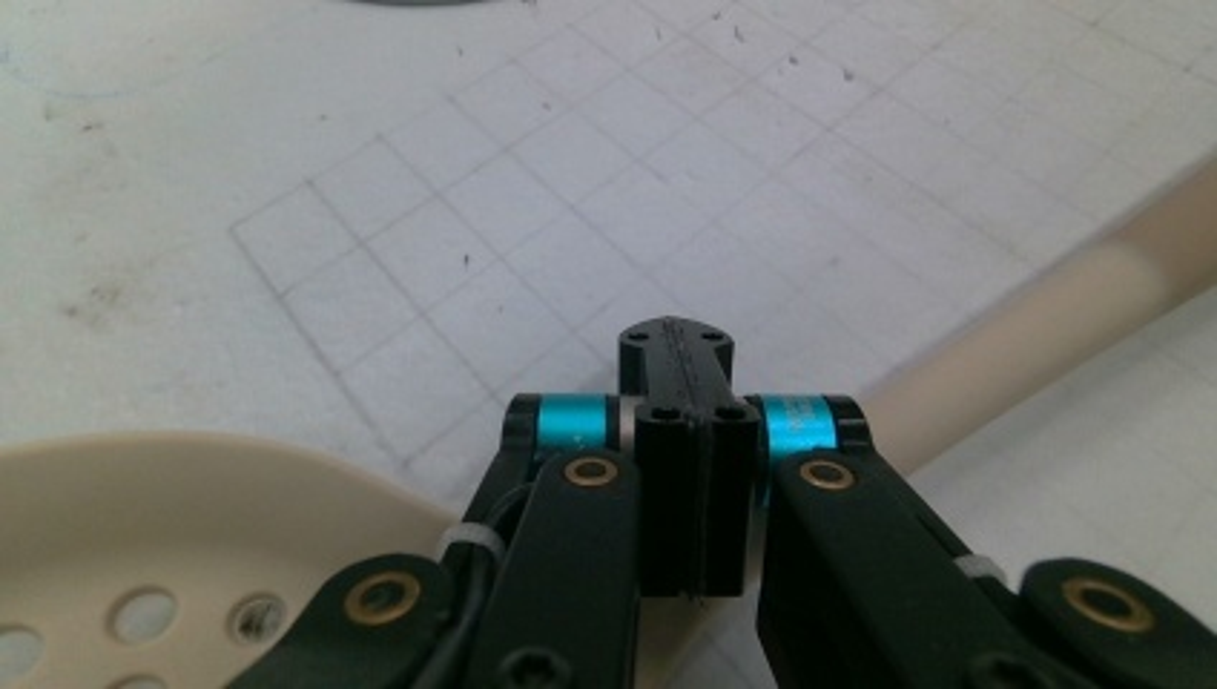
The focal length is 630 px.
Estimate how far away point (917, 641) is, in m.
0.05
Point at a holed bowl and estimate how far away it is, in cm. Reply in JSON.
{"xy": [176, 529], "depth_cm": 8.9}
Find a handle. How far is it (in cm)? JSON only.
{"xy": [1066, 320], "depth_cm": 11.5}
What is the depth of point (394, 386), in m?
0.12
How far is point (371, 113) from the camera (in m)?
0.15
